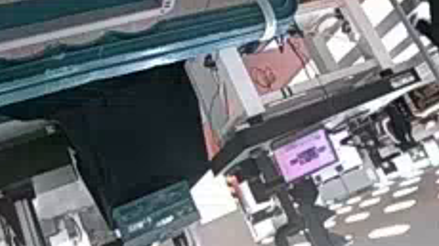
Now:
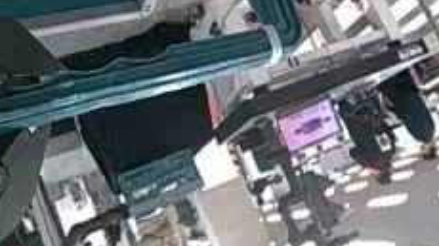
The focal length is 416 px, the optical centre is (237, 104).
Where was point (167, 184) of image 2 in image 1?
[162, 217]
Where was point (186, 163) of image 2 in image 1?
[182, 195]
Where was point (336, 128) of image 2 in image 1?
[332, 158]
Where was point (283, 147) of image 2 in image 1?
[279, 178]
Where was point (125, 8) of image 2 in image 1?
moved
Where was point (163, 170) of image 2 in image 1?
[158, 203]
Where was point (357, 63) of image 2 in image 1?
[351, 93]
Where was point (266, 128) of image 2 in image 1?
[261, 159]
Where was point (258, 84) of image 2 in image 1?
[252, 115]
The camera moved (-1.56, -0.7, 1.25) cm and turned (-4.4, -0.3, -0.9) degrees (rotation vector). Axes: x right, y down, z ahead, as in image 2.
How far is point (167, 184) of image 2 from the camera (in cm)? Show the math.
Same point in image 1: (162, 217)
Lens distortion: small
With the camera's turn undone = (162, 217) rotated by (4.4, 0.3, 0.9) degrees = (164, 182)
Parallax in x = 164 - 167 = -3 px, too small to triangulate
Depth by eye ~ 241.8 cm
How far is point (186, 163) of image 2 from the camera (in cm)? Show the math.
Same point in image 1: (182, 195)
Lens distortion: small
With the camera's turn undone = (182, 195) rotated by (4.4, 0.3, 0.9) degrees = (184, 161)
Parallax in x = 184 - 186 = -2 px, too small to triangulate
Depth by eye ~ 248.6 cm
